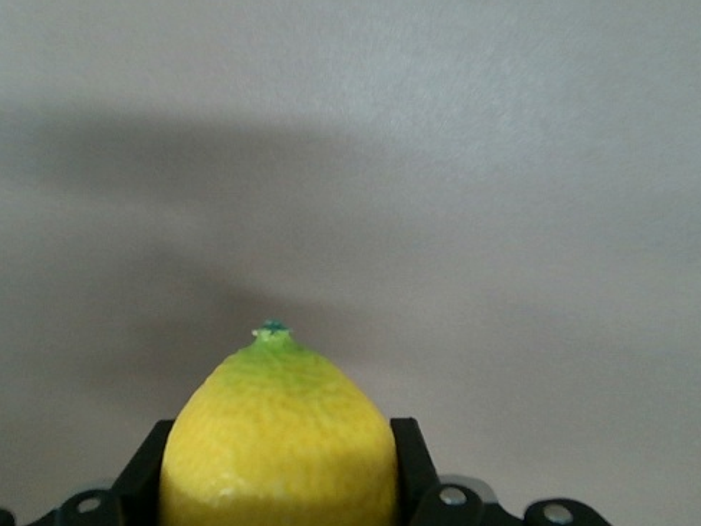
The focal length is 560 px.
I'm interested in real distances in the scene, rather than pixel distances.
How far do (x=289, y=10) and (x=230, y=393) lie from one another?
0.539 feet

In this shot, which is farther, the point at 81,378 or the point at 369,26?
the point at 81,378

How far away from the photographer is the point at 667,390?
0.279m

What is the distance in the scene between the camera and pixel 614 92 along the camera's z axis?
0.794 ft

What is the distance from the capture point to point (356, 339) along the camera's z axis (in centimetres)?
26.5

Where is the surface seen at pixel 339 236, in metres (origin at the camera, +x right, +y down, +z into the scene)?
(-0.005, -0.012, 0.252)

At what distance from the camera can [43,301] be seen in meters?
0.254

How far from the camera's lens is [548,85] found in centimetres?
24.0

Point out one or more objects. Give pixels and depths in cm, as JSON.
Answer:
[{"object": "lemon", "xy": [277, 466], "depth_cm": 12.4}]

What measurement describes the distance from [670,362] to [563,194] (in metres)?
0.100

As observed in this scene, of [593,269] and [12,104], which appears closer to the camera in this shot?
[12,104]

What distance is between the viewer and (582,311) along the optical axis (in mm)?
267

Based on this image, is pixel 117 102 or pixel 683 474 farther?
pixel 683 474

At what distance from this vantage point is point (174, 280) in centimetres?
25.4

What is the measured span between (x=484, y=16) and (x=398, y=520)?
19.7cm

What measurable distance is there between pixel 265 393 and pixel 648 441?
23.2 centimetres

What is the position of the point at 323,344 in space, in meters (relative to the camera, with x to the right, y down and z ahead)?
(-0.013, 0.038, 0.265)

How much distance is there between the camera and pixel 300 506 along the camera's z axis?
121 millimetres
